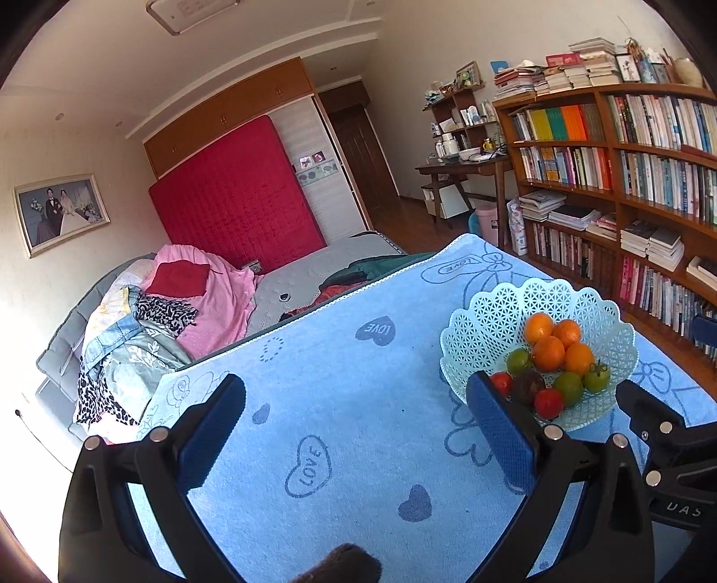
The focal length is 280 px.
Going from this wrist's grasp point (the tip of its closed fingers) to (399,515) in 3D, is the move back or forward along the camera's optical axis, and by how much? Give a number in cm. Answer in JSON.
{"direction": "forward", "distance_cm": 5.6}

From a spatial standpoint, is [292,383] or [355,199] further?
[355,199]

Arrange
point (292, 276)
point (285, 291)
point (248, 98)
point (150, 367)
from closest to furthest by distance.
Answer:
1. point (150, 367)
2. point (285, 291)
3. point (292, 276)
4. point (248, 98)

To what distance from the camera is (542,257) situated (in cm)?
163.0

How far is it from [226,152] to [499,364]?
332.2 centimetres

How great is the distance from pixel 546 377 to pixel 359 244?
1924 mm

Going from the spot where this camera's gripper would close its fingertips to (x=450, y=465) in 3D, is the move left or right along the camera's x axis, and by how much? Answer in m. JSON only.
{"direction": "right", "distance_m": 0.088}

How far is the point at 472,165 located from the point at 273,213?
2173 millimetres

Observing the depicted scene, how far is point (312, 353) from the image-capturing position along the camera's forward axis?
44.7 centimetres

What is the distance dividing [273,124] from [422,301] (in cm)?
305.7

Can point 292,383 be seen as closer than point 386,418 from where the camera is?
No

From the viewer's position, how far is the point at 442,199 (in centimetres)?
268.8

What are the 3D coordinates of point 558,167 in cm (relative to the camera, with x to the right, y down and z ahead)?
(116.4, -74.4, 114.0)

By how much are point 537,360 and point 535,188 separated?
69.53 inches

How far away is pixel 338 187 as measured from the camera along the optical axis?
3290mm

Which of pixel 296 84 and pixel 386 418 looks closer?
pixel 386 418

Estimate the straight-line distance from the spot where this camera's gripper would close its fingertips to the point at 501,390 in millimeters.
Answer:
182

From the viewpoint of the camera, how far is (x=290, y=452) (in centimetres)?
28.7

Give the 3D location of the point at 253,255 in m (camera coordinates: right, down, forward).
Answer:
(-1.188, -0.470, 3.030)

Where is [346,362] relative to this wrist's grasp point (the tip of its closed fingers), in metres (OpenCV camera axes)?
(-0.013, 0.062, 0.268)

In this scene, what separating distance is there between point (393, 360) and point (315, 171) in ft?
10.880

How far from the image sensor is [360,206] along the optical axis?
3437mm

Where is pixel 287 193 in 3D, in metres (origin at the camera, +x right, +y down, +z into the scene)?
(-0.762, -1.141, 2.868)

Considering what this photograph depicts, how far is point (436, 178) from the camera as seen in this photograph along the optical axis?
2.530 m

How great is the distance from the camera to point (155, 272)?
65.16 inches

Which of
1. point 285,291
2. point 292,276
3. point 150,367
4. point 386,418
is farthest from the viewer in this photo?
point 292,276

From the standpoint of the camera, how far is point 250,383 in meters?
0.425
